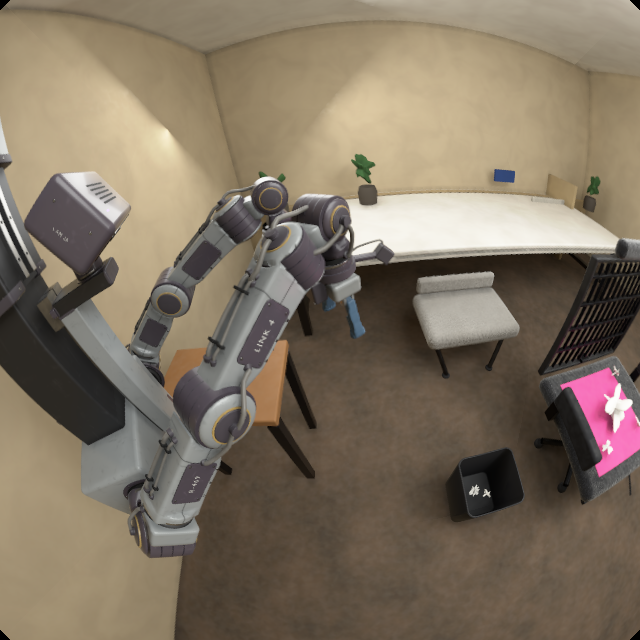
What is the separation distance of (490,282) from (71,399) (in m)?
2.26

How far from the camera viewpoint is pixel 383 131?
2.31 meters

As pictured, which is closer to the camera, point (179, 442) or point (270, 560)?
point (179, 442)

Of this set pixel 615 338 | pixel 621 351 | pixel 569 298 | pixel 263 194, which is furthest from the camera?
pixel 569 298

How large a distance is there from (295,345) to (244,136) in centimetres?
229.0

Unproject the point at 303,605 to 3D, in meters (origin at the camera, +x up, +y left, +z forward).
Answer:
(-1.439, 0.083, 0.797)

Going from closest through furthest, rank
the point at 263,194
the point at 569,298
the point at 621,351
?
1. the point at 263,194
2. the point at 621,351
3. the point at 569,298

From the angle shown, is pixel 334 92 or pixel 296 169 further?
pixel 296 169

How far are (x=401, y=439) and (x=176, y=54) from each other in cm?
342.7

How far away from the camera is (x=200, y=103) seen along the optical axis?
175.6 cm

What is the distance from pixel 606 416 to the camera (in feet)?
2.49

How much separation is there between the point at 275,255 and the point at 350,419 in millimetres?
1558

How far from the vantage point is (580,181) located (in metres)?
2.20

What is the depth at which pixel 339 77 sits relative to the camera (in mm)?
1926

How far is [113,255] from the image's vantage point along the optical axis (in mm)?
1023

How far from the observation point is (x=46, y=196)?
139mm

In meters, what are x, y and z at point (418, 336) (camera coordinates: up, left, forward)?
(-0.134, -0.798, 2.072)

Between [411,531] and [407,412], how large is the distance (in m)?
0.76

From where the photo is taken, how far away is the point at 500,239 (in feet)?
5.36

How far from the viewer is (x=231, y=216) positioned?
0.40 meters

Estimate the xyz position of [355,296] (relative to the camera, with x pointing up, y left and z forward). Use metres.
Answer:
(0.230, -0.347, 2.604)

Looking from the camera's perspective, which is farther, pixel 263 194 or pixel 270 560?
pixel 270 560

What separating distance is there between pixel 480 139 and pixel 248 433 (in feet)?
12.22
